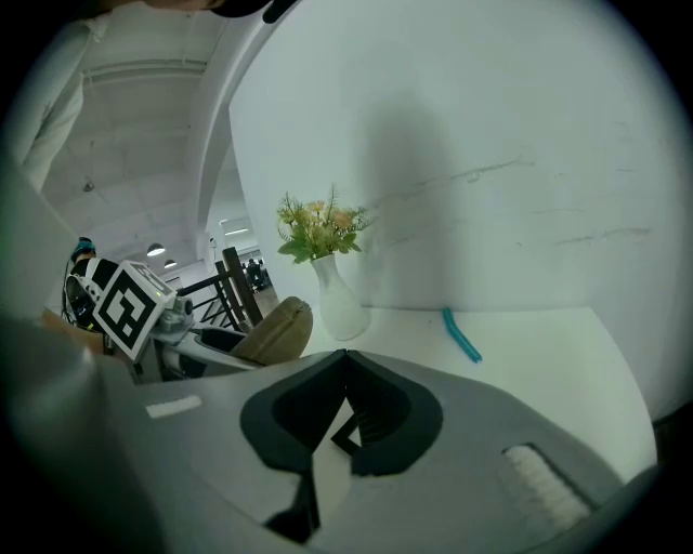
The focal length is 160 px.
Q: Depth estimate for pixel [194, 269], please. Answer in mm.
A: Estimated at 3952 millimetres.
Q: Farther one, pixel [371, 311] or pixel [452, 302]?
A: The farther one is pixel [371, 311].
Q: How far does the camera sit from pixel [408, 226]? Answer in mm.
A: 328 millimetres from the camera.
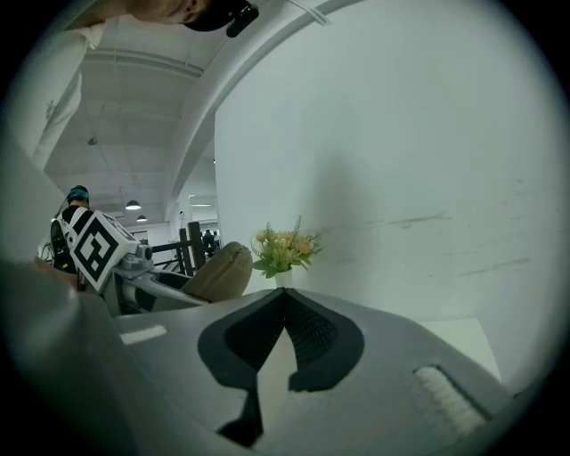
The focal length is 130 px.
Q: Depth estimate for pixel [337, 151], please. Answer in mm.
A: Estimated at 332 millimetres.
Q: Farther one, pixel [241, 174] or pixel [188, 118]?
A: The farther one is pixel [188, 118].
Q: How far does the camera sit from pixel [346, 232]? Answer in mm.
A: 347 millimetres from the camera.
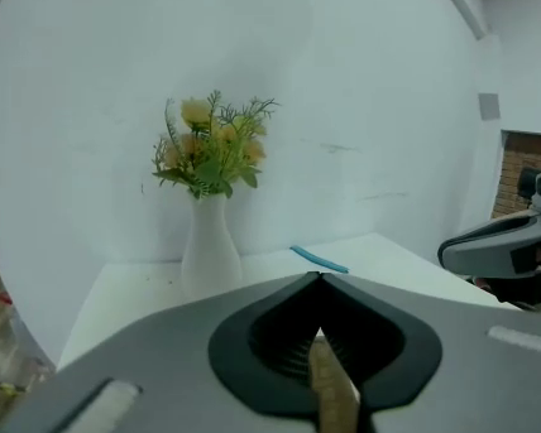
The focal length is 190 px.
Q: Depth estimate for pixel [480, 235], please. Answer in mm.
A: Estimated at 100 millimetres.
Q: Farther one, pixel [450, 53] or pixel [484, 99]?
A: The farther one is pixel [484, 99].
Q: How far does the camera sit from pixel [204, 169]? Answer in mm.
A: 185 millimetres from the camera.
